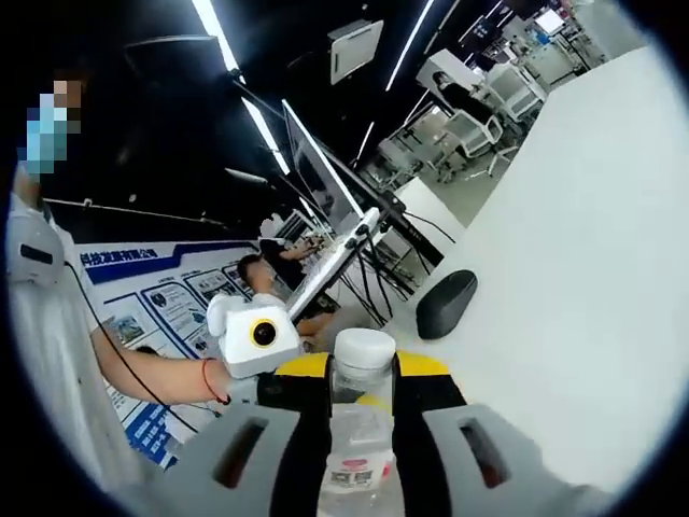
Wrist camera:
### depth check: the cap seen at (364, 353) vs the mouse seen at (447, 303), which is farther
mouse

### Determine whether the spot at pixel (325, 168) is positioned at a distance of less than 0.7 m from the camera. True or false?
true

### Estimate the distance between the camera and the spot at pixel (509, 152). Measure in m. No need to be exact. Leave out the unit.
2.3

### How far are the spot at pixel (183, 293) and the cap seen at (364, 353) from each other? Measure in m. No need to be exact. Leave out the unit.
2.7

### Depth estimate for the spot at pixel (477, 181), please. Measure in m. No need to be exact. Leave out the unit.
2.8

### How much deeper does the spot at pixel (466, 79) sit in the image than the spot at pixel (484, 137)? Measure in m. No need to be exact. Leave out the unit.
1.5

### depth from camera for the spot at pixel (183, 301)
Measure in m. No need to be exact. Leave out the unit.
1.8

